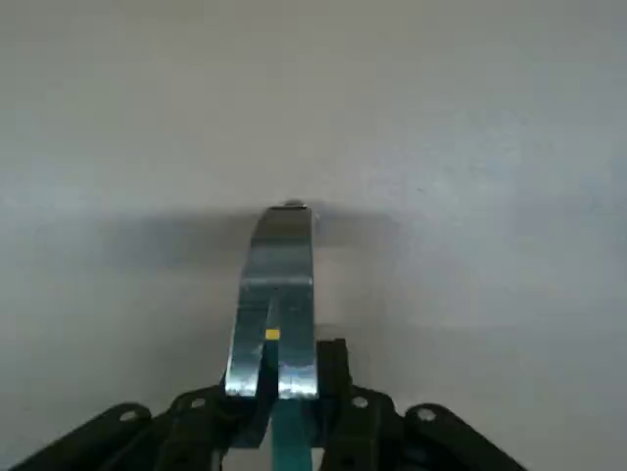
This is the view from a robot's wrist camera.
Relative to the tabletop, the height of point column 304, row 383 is 9.0 cm.
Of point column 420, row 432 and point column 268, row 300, point column 420, row 432 is higher.
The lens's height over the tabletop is 19.5 cm.
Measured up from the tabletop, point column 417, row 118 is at 0.0 cm.
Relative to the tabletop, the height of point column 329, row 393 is 8.8 cm.
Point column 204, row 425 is 10.7 cm above the tabletop.
